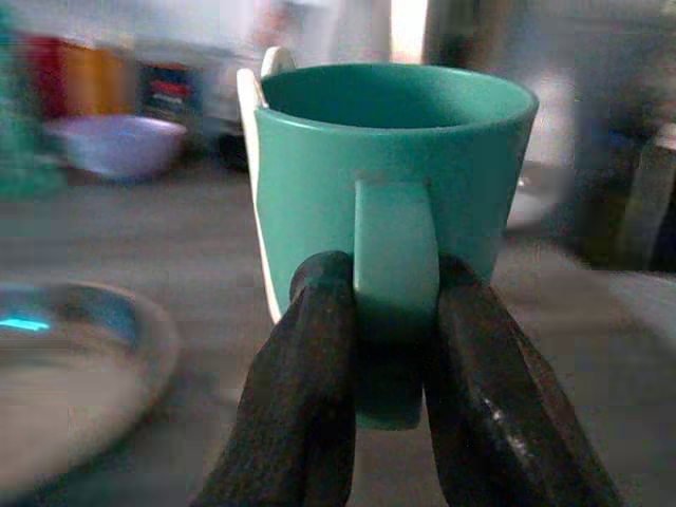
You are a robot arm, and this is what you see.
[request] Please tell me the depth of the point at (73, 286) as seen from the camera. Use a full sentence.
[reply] Relative to the camera, the point at (73, 286) sits at a depth of 0.263m.
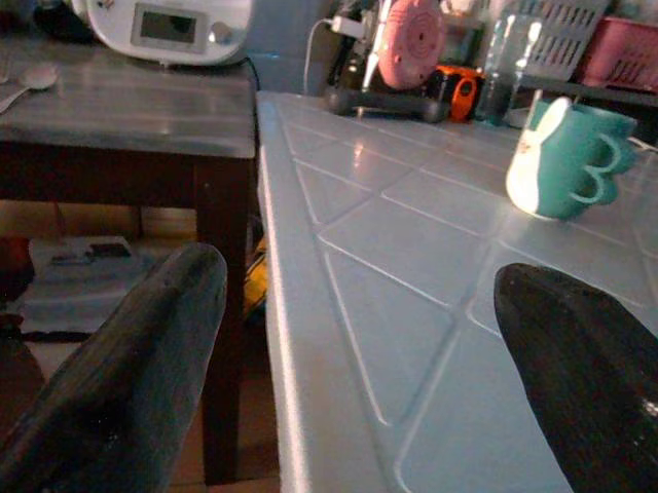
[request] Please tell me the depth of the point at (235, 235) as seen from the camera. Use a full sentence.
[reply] Relative to the camera, the point at (235, 235) sits at a depth of 0.521m.
